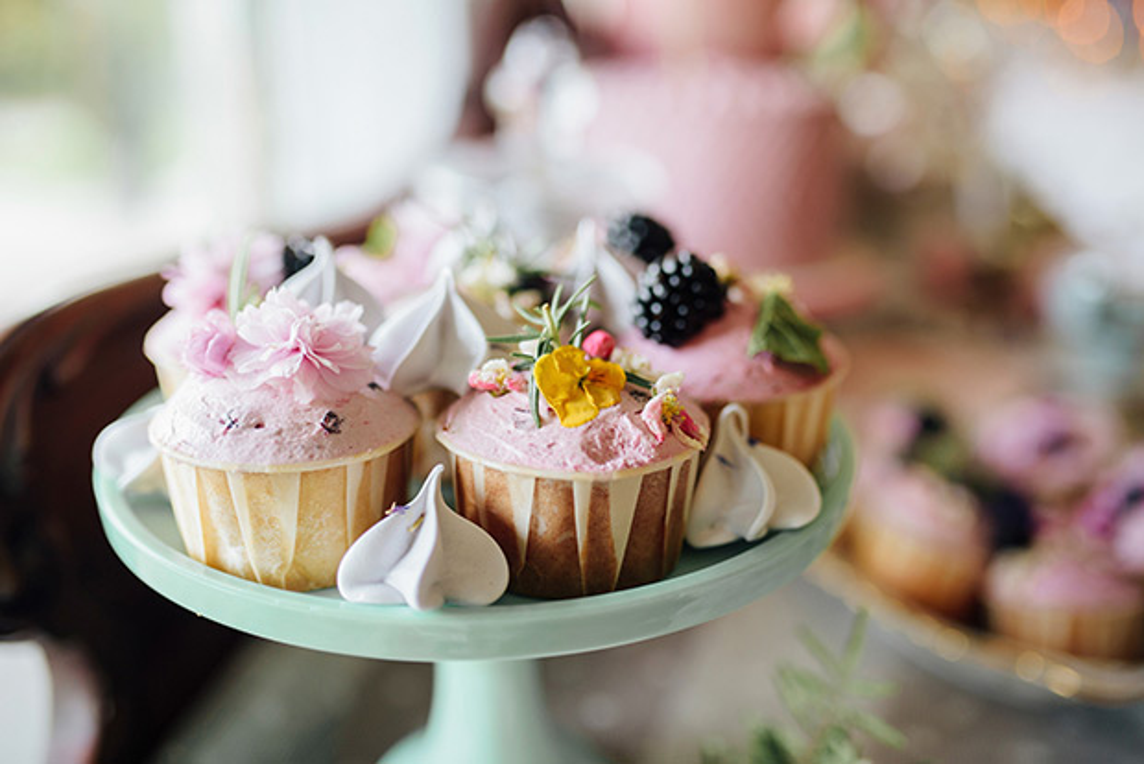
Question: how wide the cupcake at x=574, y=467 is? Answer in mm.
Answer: 73 millimetres.

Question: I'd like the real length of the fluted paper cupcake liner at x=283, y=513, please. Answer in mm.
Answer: 61 millimetres.

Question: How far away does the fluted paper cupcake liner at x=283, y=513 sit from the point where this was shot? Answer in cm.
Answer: 38.9 centimetres.

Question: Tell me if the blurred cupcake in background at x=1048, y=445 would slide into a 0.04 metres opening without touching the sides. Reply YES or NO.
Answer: NO.

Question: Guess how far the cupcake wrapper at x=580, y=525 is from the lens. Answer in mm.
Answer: 390 millimetres.

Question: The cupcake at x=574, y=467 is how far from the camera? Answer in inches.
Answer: 15.0 inches.

